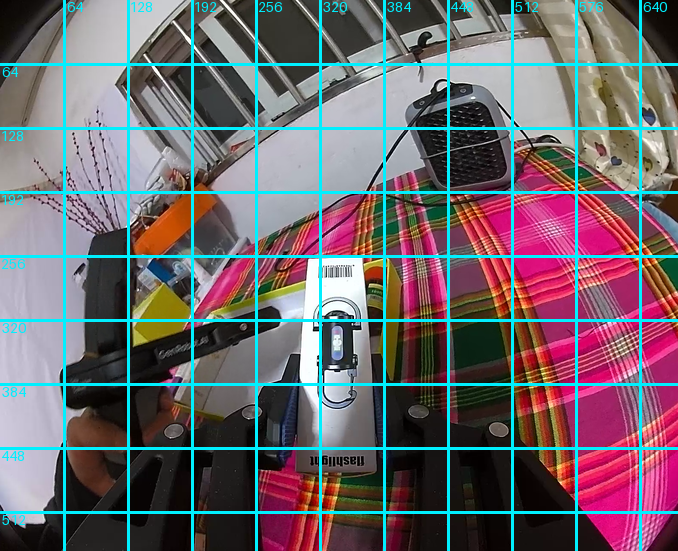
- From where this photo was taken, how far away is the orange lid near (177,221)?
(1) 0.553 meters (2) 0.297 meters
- (1) 0.553 meters
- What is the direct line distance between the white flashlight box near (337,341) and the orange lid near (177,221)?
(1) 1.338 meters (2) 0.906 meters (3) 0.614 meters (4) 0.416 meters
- (3) 0.614 meters
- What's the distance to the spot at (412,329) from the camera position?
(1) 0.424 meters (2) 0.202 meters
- (2) 0.202 meters
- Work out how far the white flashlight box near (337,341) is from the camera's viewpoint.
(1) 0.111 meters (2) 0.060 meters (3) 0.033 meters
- (1) 0.111 meters
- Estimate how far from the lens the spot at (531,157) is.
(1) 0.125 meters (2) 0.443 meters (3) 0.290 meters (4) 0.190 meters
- (3) 0.290 meters
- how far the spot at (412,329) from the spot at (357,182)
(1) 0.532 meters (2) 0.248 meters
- (1) 0.532 meters
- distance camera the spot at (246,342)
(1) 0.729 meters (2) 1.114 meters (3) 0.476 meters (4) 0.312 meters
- (4) 0.312 meters
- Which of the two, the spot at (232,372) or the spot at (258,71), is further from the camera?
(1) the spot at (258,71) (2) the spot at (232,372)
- (1) the spot at (258,71)
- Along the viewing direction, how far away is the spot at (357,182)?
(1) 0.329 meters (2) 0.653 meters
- (2) 0.653 meters
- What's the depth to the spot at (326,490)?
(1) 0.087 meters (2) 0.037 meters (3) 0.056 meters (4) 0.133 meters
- (4) 0.133 meters
